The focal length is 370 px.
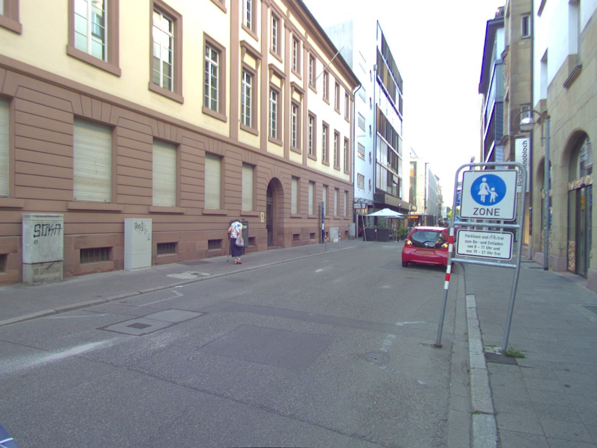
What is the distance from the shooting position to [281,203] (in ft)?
67.4

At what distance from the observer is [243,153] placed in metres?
16.5

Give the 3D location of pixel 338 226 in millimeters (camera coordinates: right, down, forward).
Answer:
(3172, 219, 30005)

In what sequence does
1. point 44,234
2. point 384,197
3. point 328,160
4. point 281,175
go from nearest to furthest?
point 44,234 < point 281,175 < point 328,160 < point 384,197

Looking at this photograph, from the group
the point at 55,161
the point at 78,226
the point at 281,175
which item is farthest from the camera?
the point at 281,175

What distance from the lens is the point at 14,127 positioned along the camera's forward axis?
25.4 feet

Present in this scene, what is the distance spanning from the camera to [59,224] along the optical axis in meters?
8.21

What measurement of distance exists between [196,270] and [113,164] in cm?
384

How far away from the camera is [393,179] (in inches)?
2106

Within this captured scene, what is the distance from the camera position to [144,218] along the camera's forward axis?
10906 millimetres

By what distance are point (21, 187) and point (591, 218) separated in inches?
533

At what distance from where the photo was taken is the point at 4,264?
7.59 m

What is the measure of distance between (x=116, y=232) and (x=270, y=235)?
1096cm

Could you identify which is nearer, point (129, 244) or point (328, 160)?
point (129, 244)

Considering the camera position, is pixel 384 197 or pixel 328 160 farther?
pixel 384 197

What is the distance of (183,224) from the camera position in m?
12.8

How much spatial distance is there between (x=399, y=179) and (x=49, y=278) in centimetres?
5462

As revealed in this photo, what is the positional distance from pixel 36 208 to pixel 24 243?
89 centimetres

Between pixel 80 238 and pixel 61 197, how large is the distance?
3.69 feet

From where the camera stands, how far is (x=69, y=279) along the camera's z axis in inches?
342

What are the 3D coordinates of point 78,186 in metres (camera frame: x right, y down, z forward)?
(-5.75, -0.94, 9.36)

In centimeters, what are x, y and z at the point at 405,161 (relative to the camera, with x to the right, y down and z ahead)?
(1773, -1009, 6378)

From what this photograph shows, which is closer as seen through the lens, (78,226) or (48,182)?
(48,182)
